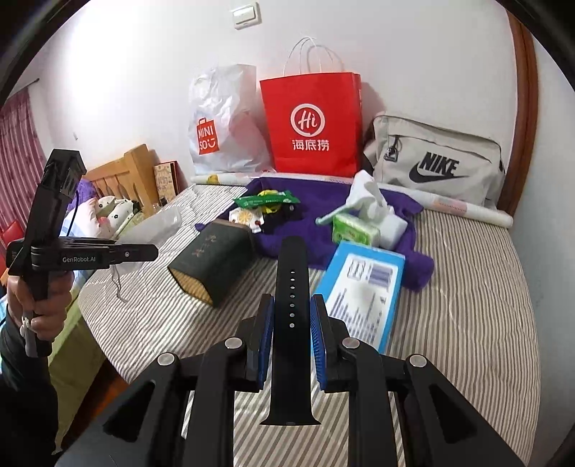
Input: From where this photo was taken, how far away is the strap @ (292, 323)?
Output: 11.3 cm
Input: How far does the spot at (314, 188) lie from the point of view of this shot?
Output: 47.2 cm
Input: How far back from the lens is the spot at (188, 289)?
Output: 29.9 cm
